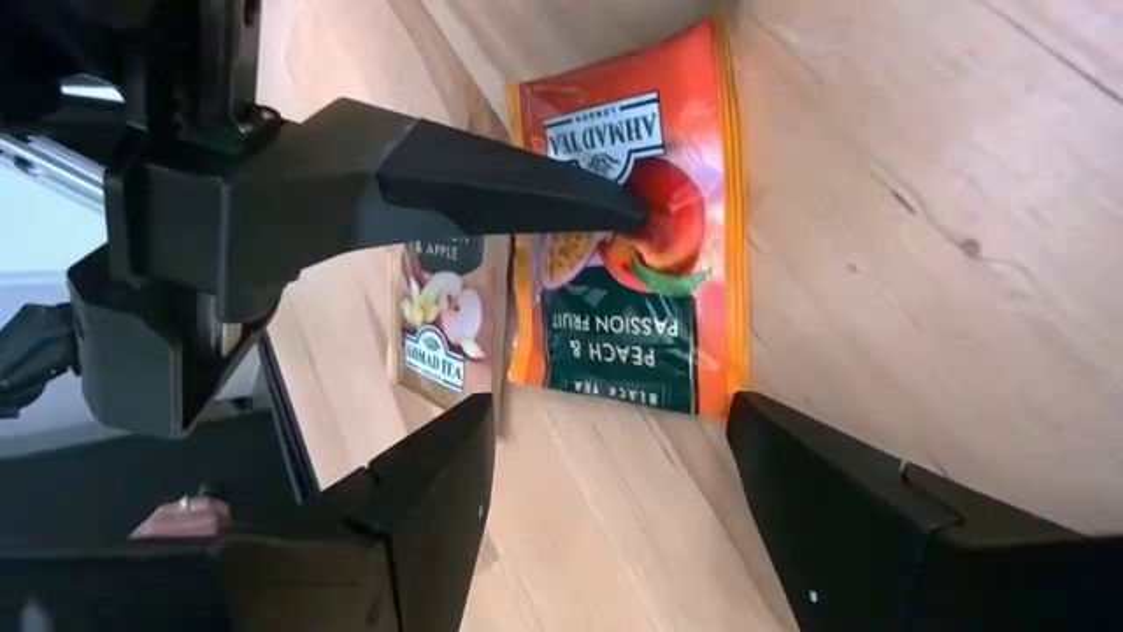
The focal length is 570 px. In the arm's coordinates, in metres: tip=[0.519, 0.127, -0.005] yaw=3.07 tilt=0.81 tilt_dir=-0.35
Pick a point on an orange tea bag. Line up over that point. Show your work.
Orange tea bag: pixel (678, 208)
Going straight down, the gripper lands at: (677, 394)
Offset right in the picture ≈ -0.001 m
Offset up in the picture ≈ 0.038 m
Picture right, in the arm's axes = (cos(yaw), sin(yaw)) = (cos(3.07), sin(3.07)) = (-0.997, 0.072)
Picture up, in the arm's axes = (-sin(yaw), cos(yaw)) = (-0.072, -0.997)
Move = offset right * picture right + offset up * picture up = -0.001 * (-0.997, 0.072) + 0.038 * (-0.072, -0.997) = (-0.002, -0.038) m
New position = tip + move = (0.519, 0.127) + (-0.002, -0.038) = (0.517, 0.089) m
Distance to move = sqrt((-0.002)^2 + (-0.038)^2) = 0.038 m
Already lined up (within 0.02 m)? 0.038 >= 0.02, so no
